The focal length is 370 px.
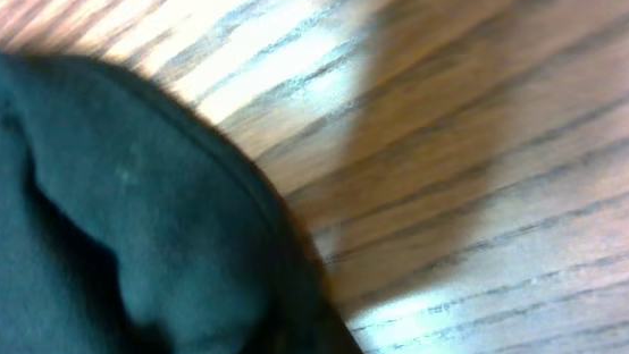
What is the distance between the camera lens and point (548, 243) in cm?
7.7

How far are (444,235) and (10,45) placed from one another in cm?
10.6

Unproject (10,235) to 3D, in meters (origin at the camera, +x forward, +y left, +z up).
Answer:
(0.094, 0.081, -0.016)

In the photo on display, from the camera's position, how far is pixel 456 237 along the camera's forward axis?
80mm

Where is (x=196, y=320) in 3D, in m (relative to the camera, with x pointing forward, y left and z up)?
(0.091, 0.030, -0.036)

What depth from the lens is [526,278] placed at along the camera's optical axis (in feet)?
0.264

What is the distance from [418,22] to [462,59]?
10mm

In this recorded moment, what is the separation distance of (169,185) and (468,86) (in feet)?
0.215

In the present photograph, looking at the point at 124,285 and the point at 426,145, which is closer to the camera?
the point at 426,145

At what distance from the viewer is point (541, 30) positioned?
62 mm

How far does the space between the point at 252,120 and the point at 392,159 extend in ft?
0.098

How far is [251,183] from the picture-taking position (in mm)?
83

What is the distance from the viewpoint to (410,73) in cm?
6.8

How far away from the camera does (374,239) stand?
8.4 cm

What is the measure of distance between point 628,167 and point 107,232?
112 millimetres

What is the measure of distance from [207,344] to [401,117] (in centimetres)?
7.3

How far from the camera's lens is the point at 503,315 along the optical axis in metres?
0.086

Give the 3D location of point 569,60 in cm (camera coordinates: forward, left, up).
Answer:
(6.3, -4.2, 1.9)

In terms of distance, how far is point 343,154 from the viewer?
7.7cm
